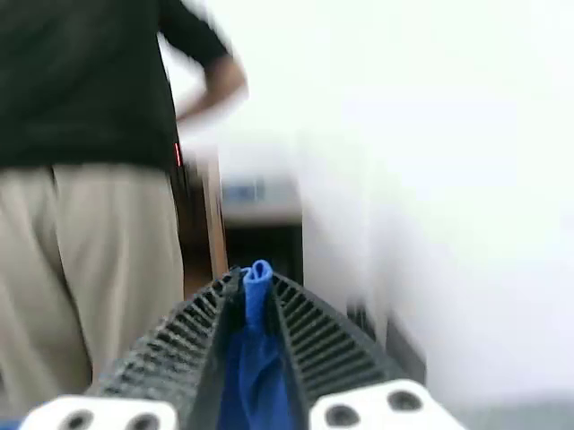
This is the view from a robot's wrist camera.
Operator: How long would a straight line from the spot at (430, 306) to the spot at (460, 45) be? Give it in m. A rough figure will do. Leave out the unit.
Robot: 0.60
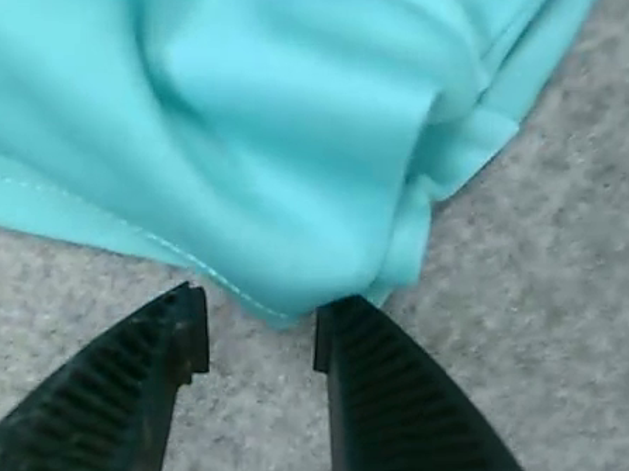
Operator: How long would a straight line from the spot at (96, 94) to the spot at (525, 59) be? Give it in m. A rough figure will do. Leave out the unit.
Robot: 0.08
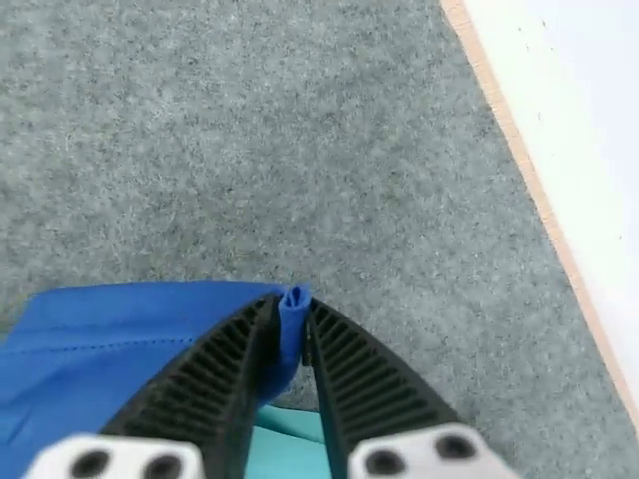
Operator: How long would a straight line from the spot at (65, 133) to the spot at (345, 404) be? Give it in m. A rough figure will do. Leave out the unit.
Robot: 0.17
